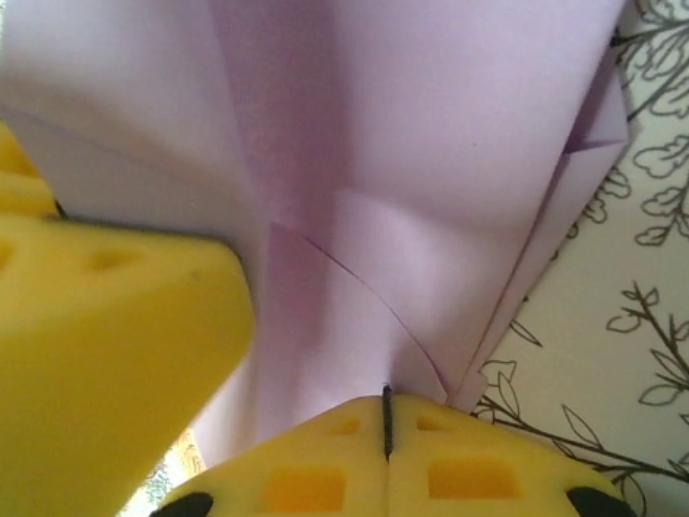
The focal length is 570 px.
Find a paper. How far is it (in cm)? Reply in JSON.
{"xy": [324, 63], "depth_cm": 7.4}
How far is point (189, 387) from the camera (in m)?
0.064
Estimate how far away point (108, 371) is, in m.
0.055
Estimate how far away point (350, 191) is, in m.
0.080
